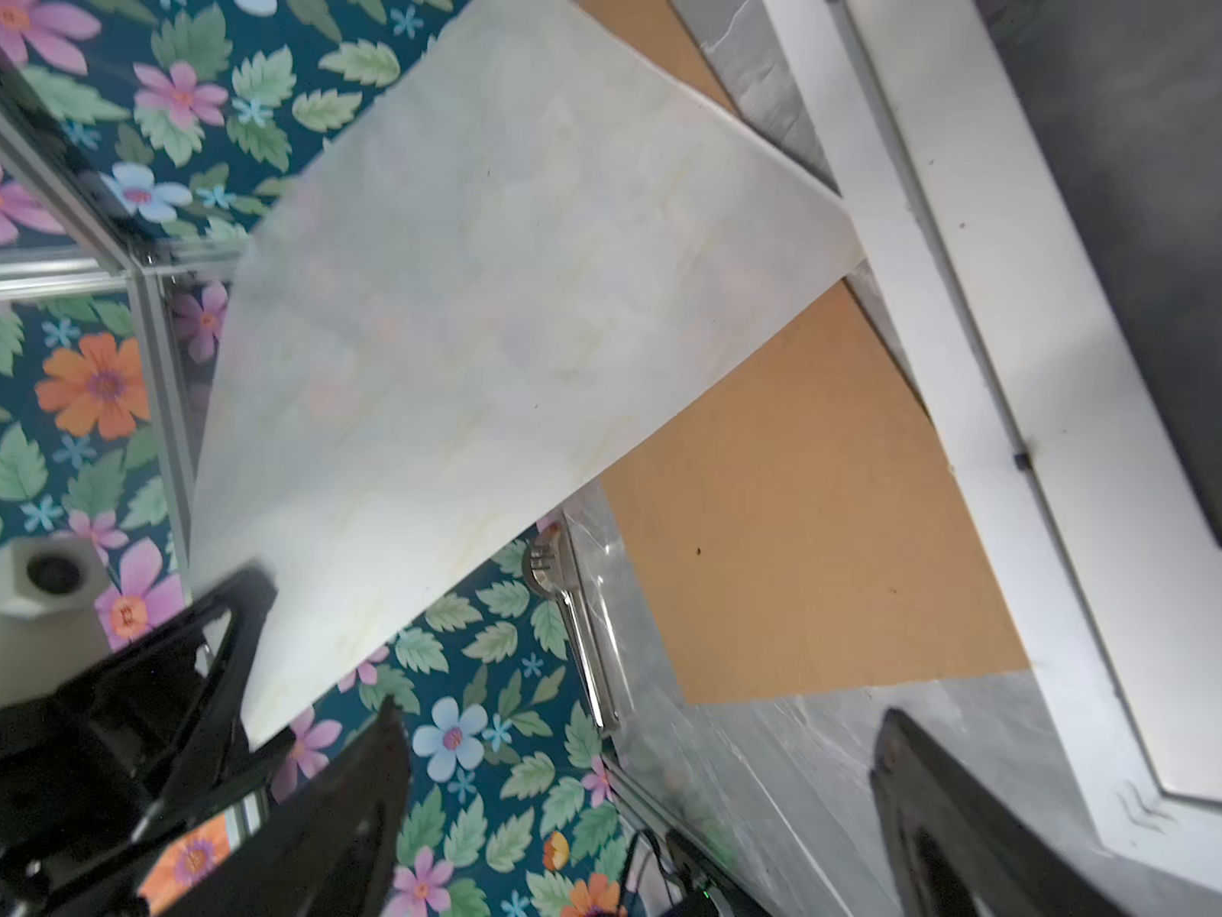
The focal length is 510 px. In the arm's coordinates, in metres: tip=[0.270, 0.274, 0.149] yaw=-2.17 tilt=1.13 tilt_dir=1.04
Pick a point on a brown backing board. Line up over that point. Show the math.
Brown backing board: pixel (804, 545)
Spot straight below the gripper: (1009, 550)
Error right in the image ≈ -0.082 m
Error up in the image ≈ -0.068 m
Image right, in the arm's axes = (cos(yaw), sin(yaw)) = (cos(-2.17), sin(-2.17)) = (-0.564, -0.826)
Image up, in the arm's axes = (-sin(yaw), cos(yaw)) = (0.826, -0.564)
Move = error right × image right + error up × image up = -0.082 × (-0.564, -0.826) + (-0.068) × (0.826, -0.564) = (-0.010, 0.106) m
Goal = tip + move = (0.270, 0.274) + (-0.010, 0.106) = (0.260, 0.380) m
Length of the move = √((-0.010)² + 0.106²) = 0.106 m
Already lined up (within 0.02 m)? 0.106 ≥ 0.02, so no
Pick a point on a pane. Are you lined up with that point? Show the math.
Pane: pixel (1176, 97)
Spot straight below the gripper: (1009, 550)
Error right in the image ≈ -0.013 m, ignoring height (the point only appears right of the landing spot because of the viewpoint)
Error up in the image ≈ 0.097 m
Image right, in the arm's axes = (cos(yaw), sin(yaw)) = (cos(-2.17), sin(-2.17)) = (-0.564, -0.826)
Image up, in the arm's axes = (-sin(yaw), cos(yaw)) = (0.826, -0.564)
Move = error right × image right + error up × image up = -0.013 × (-0.564, -0.826) + 0.097 × (0.826, -0.564) = (0.087, -0.044) m
Goal = tip + move = (0.270, 0.274) + (0.087, -0.044) = (0.357, 0.230) m
Length of the move = √(0.087² + (-0.044)²) = 0.097 m
Lined up (within 0.02 m)? 0.097 ≥ 0.02, so no
